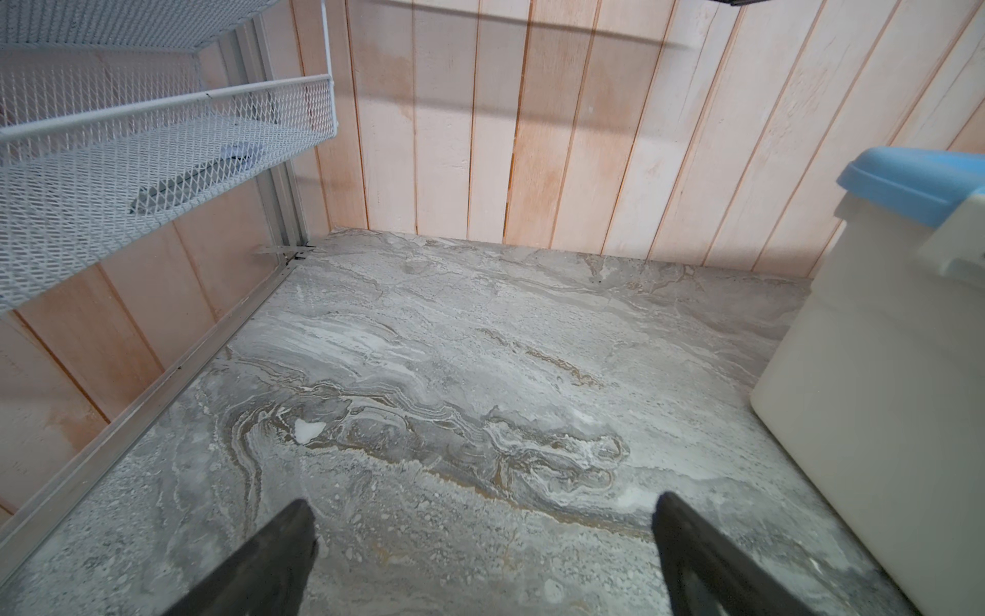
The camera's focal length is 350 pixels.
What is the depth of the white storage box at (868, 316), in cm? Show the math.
Real size ≈ 22.1 cm
Opposite edges: (868, 151), (868, 547)
Size in the image = 547 − 151 = 396 px
Distance = focal length × real size / size in the image = 350 × 22.1 / 396 = 19.5 cm
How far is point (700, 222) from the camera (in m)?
0.450
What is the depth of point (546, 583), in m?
0.182
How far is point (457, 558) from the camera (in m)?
0.188
